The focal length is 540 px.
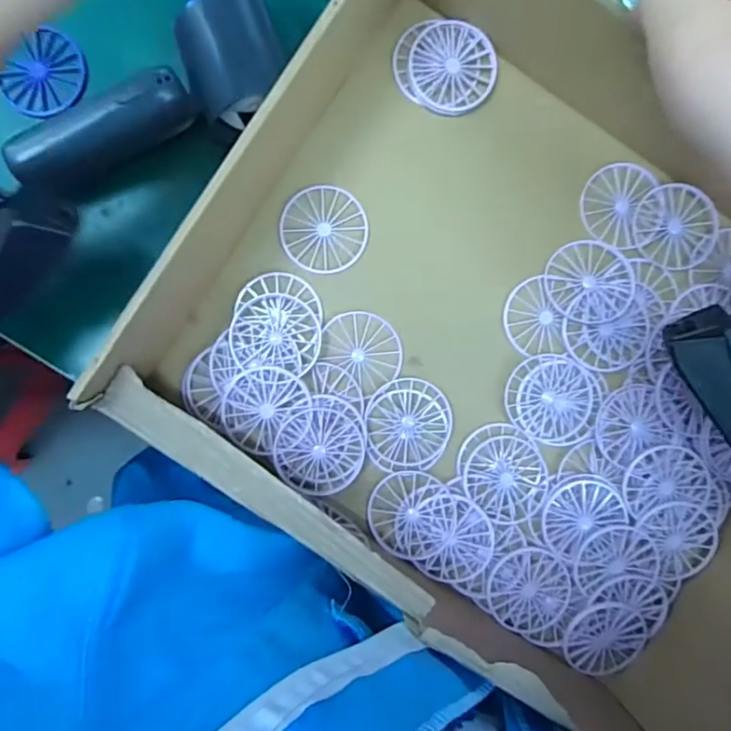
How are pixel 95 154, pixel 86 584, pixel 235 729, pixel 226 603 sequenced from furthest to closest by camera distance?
pixel 95 154 > pixel 226 603 > pixel 86 584 > pixel 235 729

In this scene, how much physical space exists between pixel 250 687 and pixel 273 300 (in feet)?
0.645

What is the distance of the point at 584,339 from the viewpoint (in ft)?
1.073

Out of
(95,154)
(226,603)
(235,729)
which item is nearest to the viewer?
(235,729)

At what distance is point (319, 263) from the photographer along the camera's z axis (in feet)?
1.045

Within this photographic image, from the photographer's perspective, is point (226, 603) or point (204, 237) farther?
point (204, 237)

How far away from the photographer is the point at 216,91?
0.917ft

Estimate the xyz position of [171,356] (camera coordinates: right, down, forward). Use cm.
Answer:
(-11.2, -0.5, 31.3)

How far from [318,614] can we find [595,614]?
0.583 ft

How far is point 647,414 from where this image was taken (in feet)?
1.066

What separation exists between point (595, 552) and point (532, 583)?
0.041 metres

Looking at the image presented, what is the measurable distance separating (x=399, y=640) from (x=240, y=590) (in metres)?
0.074

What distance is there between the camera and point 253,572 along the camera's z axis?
0.818 ft

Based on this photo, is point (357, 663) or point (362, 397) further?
point (362, 397)

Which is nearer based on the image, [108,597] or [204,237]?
[108,597]

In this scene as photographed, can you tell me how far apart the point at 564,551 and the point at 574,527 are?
0.016 metres

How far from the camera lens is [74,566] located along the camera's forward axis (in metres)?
0.196

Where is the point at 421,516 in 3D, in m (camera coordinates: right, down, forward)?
(0.033, 0.088, 0.320)

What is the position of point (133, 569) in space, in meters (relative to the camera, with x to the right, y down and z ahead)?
(-0.089, 0.079, 0.210)

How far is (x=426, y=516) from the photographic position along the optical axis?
1.050 feet

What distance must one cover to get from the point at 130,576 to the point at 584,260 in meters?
0.287

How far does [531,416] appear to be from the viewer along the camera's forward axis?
0.326 m

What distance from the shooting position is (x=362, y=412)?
318 mm
